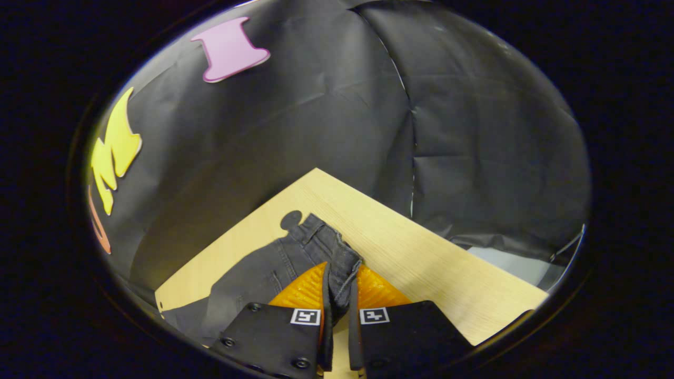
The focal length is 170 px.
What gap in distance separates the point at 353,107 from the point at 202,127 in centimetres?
40.1

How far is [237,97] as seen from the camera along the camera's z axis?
0.29 meters

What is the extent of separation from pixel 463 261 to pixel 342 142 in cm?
41.9

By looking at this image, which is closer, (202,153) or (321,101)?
(202,153)

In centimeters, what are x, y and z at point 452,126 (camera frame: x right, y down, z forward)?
(36.4, -24.2, 40.9)

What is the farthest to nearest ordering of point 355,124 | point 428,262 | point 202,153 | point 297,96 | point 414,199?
point 414,199, point 355,124, point 297,96, point 202,153, point 428,262

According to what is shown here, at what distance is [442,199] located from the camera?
0.62 meters

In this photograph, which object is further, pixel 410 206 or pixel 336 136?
pixel 410 206

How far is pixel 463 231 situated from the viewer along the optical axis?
68.6cm

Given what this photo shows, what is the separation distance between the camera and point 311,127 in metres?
0.40

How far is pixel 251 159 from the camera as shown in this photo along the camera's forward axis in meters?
0.37

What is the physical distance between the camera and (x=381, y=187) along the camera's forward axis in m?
0.57

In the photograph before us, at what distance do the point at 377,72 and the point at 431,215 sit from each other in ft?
2.29

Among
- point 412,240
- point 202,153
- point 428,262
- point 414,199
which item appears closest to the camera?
point 428,262

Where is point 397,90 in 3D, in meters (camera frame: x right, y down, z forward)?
(0.186, -0.368, 0.416)

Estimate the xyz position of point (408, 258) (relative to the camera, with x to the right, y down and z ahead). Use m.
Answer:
(0.067, 0.071, 0.142)

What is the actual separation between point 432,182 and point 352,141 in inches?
14.67

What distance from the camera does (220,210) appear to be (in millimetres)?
364

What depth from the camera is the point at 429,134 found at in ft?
1.55

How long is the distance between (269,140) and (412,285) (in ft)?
1.37

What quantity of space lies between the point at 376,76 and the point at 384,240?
51.1cm

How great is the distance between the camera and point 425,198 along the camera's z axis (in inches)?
25.83

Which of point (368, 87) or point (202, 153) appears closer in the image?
point (202, 153)
